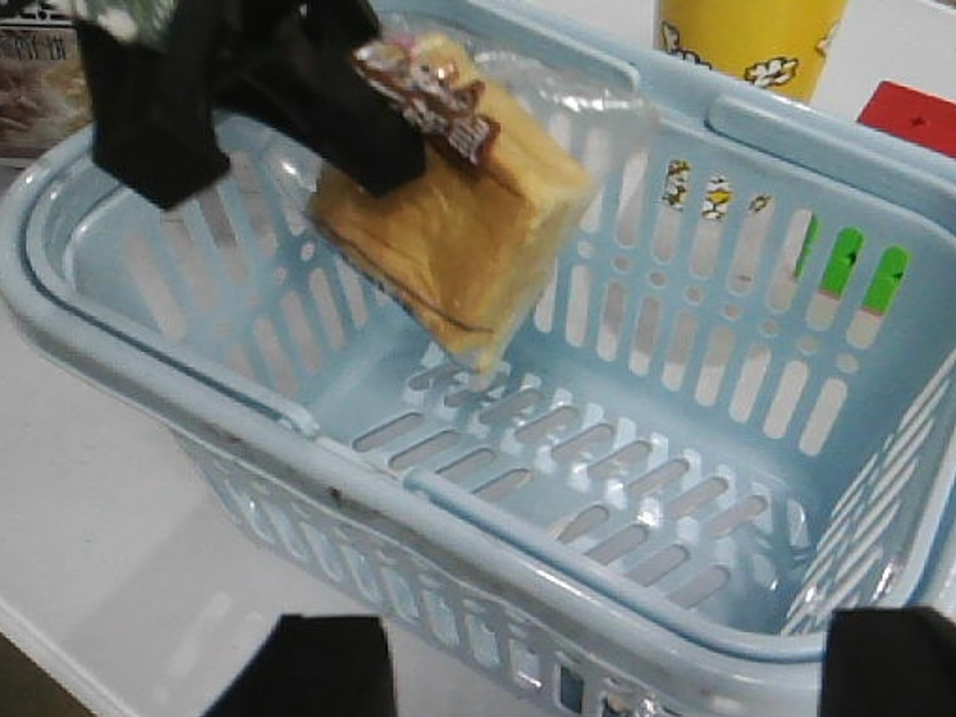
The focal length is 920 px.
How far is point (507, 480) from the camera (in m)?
0.460
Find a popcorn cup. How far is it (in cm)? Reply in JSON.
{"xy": [766, 42], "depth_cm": 48.7}
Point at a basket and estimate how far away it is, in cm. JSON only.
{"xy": [740, 433], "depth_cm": 46.8}
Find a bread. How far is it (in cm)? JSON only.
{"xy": [465, 239], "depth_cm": 30.3}
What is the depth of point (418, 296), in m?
0.318
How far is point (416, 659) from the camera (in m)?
0.409
